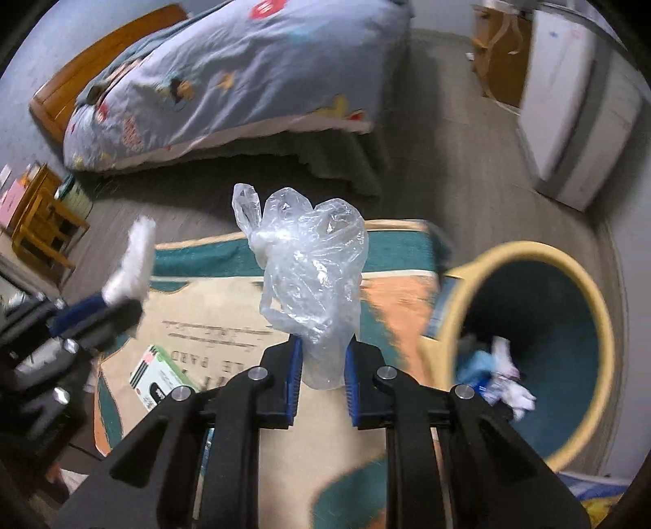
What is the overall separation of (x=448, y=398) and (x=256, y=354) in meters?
0.224

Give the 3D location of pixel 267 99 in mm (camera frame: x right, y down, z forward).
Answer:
(-88, -268, 331)

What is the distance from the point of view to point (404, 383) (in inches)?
2.82

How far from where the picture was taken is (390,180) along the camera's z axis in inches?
25.01

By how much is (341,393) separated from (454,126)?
93.0cm

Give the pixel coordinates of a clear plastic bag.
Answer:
[311,277]

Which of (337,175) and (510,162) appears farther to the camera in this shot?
(510,162)

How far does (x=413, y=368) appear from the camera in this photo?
0.211 meters

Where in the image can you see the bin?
(602, 326)

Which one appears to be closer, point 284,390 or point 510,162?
point 284,390

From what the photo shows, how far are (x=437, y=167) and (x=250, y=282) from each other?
620mm

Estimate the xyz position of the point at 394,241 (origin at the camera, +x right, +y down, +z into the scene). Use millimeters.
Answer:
(81, -29, 276)

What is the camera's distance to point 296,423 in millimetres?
211

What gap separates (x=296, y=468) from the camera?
18.7 centimetres

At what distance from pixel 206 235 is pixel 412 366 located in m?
0.651

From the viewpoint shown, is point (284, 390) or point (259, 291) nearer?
point (284, 390)

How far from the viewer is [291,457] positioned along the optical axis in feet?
0.634

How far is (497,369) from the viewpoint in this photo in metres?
0.280

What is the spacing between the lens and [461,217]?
1.787 feet

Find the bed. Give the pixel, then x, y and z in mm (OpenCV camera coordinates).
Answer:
[244,73], at (-133, -330, 320)
